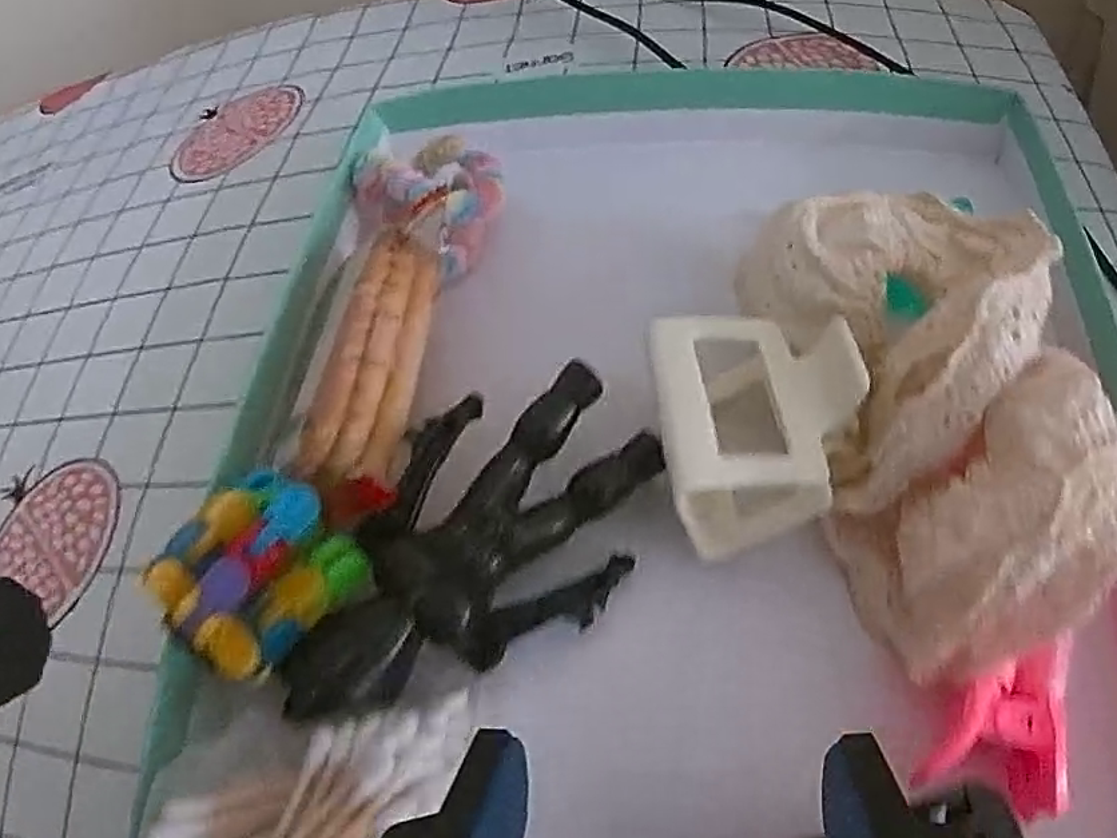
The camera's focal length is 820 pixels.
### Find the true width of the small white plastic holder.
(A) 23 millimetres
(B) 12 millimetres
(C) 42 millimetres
(C) 42 millimetres

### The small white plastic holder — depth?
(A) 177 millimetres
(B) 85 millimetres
(A) 177 millimetres

